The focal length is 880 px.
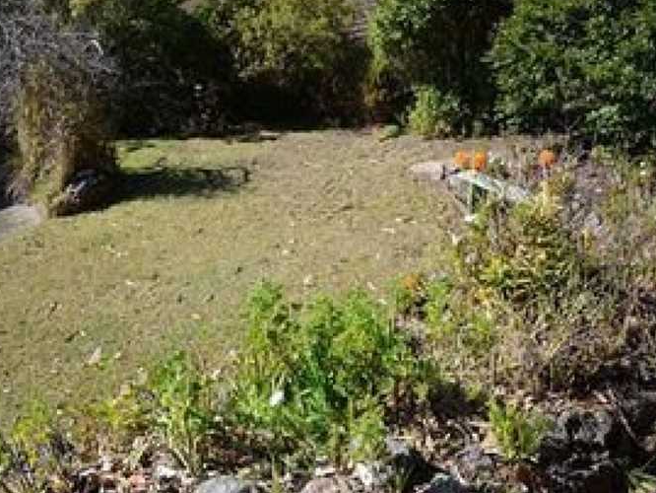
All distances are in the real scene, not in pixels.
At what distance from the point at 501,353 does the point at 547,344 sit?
0.60ft

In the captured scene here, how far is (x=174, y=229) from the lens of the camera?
25.4 feet

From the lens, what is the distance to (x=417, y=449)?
10.4ft

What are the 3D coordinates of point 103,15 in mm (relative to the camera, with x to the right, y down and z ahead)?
(-2813, -2900, 10950)

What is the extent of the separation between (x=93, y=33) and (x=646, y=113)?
5.87 meters

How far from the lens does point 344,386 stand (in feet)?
10.7

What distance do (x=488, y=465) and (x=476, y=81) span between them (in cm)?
724

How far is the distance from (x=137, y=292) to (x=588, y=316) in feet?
12.5

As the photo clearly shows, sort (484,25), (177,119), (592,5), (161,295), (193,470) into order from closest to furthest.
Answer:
(193,470) → (161,295) → (592,5) → (484,25) → (177,119)

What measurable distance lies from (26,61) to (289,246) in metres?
3.72

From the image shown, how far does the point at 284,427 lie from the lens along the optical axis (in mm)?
3166

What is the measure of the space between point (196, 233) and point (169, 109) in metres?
4.62

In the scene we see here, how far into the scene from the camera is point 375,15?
1028 centimetres

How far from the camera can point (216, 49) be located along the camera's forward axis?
12110 millimetres

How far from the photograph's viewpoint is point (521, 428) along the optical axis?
10.1 feet

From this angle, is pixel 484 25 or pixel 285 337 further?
pixel 484 25

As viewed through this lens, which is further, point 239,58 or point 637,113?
point 239,58

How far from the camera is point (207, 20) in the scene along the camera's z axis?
40.0 ft

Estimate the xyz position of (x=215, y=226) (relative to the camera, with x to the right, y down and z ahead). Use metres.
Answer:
(-0.99, -0.18, 7.72)

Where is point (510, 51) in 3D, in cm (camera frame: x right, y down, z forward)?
(178, -190, 850)

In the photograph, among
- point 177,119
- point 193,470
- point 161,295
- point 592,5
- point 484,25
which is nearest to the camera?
point 193,470

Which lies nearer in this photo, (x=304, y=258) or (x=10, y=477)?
(x=10, y=477)

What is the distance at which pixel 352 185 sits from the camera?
8591 millimetres
